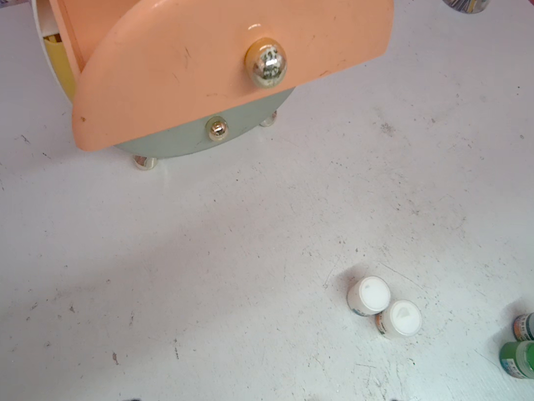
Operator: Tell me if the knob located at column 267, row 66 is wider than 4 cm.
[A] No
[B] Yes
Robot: [A]
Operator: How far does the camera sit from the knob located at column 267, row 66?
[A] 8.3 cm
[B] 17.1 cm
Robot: [B]
